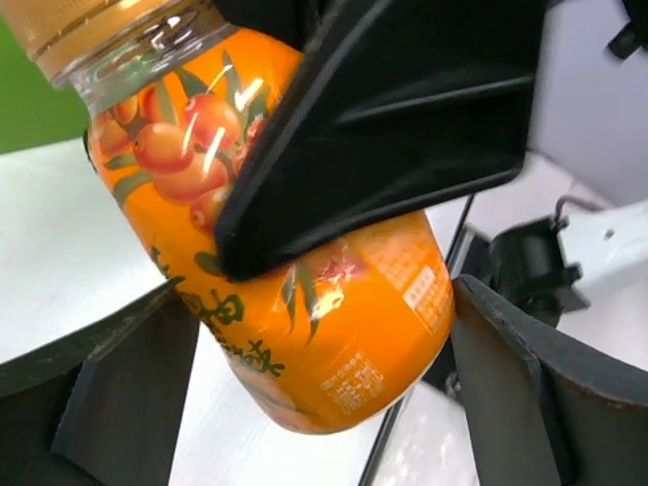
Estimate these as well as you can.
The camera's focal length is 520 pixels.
depth of the point at 514,105
Reply in plain English.

Around 12.0 cm.

Range to the point at 274,27? Reply in plain English.

Its depth is about 13.9 cm.

Find a bottle and give the pixel. (Use absent if it's out of view.)

316,333

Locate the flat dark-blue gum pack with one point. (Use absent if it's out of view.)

absent

